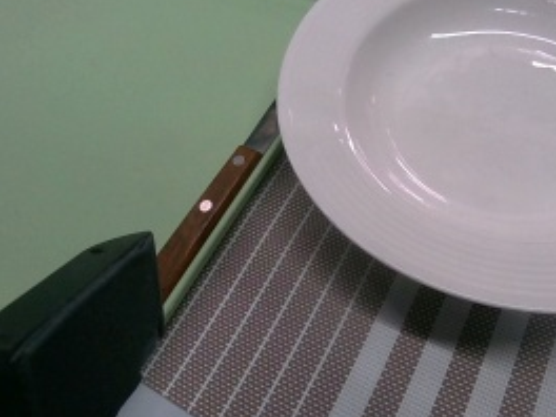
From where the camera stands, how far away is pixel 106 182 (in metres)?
0.25

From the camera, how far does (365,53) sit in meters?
0.23

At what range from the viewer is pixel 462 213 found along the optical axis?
19.4 centimetres

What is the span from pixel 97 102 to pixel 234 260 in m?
0.13

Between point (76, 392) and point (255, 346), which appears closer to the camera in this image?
point (76, 392)

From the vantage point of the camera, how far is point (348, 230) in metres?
0.18

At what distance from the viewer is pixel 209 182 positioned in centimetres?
23.8

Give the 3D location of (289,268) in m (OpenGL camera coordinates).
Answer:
(0.006, -0.027, -0.206)

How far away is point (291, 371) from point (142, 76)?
0.631 feet

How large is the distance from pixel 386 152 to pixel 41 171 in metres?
0.18

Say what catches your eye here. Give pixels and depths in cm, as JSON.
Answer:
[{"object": "plate", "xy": [529, 125], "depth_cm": 20.9}]

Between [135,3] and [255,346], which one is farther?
[135,3]

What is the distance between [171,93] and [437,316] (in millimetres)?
190

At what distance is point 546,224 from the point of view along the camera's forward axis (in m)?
0.18

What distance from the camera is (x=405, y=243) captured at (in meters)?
0.17

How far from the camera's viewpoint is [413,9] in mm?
236

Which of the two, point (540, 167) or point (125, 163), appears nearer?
point (540, 167)

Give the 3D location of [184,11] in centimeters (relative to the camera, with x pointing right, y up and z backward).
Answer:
(-5.8, 12.5, -30.4)
